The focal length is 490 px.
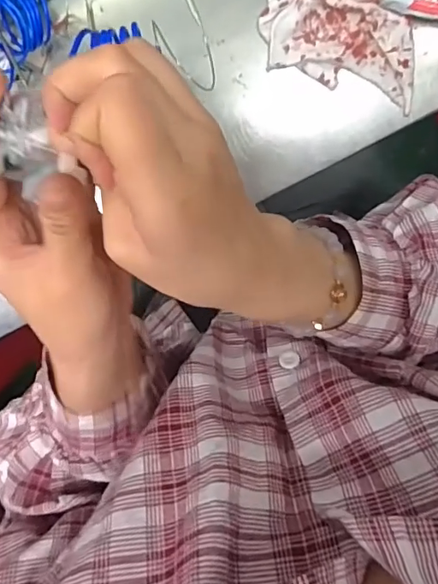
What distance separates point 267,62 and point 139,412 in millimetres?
265

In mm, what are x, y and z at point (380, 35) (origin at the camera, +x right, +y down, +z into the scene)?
(119, -190, 340)

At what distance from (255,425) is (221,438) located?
24mm

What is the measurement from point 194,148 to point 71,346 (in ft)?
0.401

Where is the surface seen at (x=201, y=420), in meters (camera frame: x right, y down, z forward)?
(-0.010, 0.068, 0.280)

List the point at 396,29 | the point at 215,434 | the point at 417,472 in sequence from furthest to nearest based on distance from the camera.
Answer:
the point at 396,29
the point at 215,434
the point at 417,472

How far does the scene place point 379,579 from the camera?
0.216 meters

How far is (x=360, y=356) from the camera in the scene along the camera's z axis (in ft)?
0.988

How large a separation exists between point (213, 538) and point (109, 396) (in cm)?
9.6

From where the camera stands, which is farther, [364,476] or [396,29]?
[396,29]

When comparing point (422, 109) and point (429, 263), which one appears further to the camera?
point (422, 109)

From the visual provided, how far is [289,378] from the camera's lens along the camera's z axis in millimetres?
297

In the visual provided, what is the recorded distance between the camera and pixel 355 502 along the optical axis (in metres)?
0.250

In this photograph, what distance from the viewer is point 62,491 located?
33.4cm

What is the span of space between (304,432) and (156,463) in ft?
0.265

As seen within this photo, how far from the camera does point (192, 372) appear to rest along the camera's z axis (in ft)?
0.977

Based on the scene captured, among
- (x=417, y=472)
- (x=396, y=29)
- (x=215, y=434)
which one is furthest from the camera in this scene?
(x=396, y=29)

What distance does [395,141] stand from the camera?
42.54 inches

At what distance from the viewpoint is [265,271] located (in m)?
0.233

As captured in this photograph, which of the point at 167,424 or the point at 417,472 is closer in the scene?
the point at 417,472

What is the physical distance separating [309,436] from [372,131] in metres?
0.230

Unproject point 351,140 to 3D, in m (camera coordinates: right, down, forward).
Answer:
(0.102, -0.119, 0.367)

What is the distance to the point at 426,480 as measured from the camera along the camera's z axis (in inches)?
9.28
